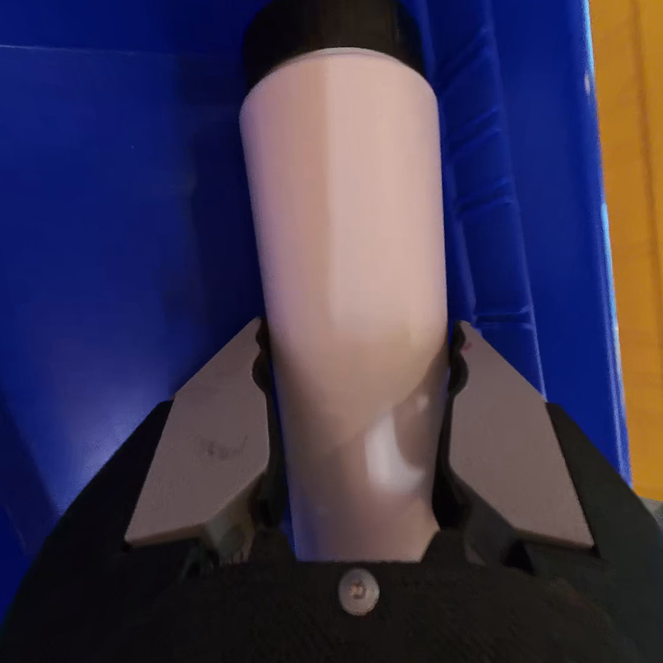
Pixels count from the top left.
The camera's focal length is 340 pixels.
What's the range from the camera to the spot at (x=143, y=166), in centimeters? 14.6 centimeters
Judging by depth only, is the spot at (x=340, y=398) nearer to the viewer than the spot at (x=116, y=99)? yes
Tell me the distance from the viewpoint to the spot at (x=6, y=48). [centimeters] 13.2 centimeters
